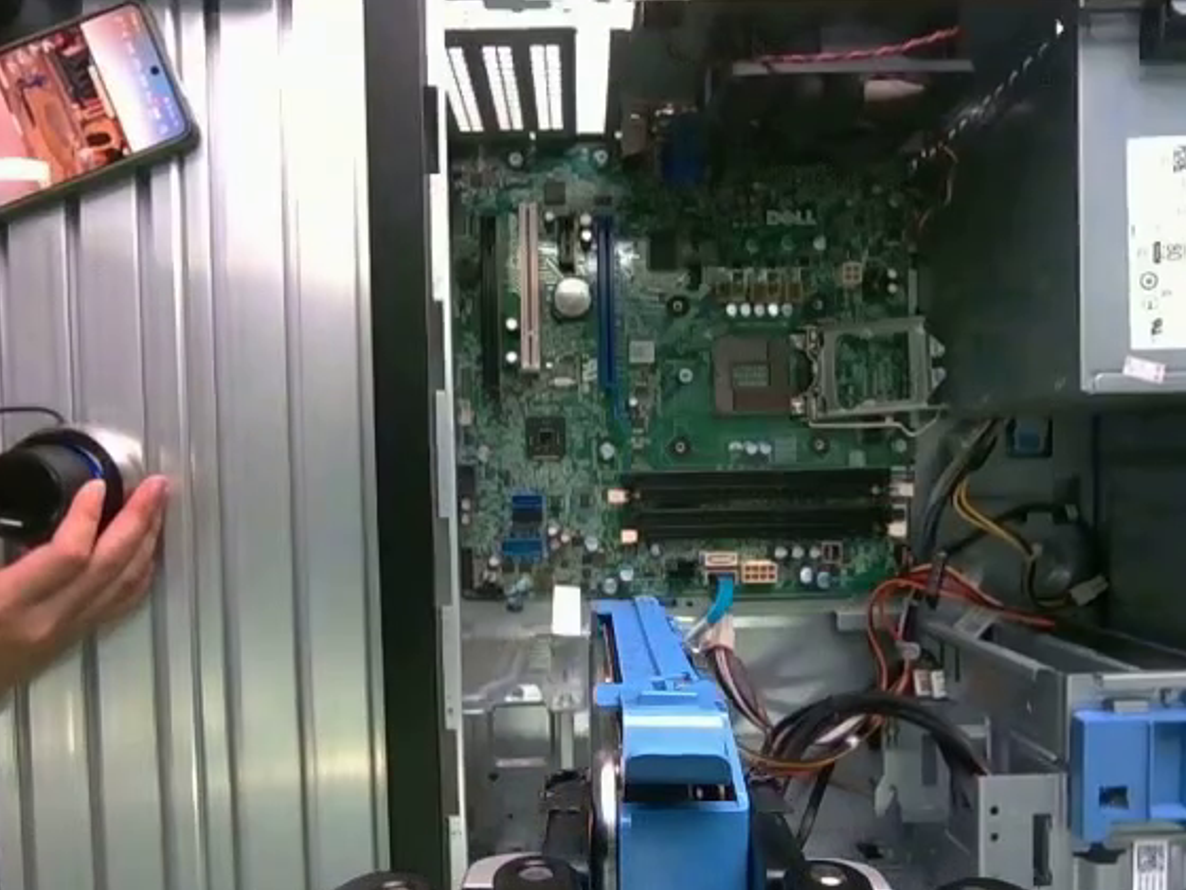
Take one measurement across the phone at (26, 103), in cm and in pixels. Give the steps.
Actual size ~ 8.0 cm
Edge pixels: (5, 48), (63, 196)
Size in the image = sqrt((63 - 5)**2 + (196 - 48)**2) = 159 px
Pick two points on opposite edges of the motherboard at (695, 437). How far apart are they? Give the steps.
Actual size ~ 21.5 cm
Edge pixels: (695, 185), (695, 590)
Size in the image = 590 - 185 = 405 px
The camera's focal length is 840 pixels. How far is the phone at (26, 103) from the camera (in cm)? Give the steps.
Distance = focal length * actual size / size in the image = 840 * 8.0 / 159 = 42.3 cm
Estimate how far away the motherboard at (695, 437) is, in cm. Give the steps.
Distance = focal length * actual size / size in the image = 840 * 21.5 / 405 = 44.6 cm
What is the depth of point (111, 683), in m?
0.46
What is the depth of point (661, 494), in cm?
44.4
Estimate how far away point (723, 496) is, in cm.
44.5
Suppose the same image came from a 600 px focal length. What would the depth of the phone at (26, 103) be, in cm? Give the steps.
Distance = focal length * actual size / size in the image = 600 * 8.0 / 159 = 30.2 cm
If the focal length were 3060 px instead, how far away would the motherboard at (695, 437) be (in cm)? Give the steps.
Distance = focal length * actual size / size in the image = 3060 * 21.5 / 405 = 162.4 cm
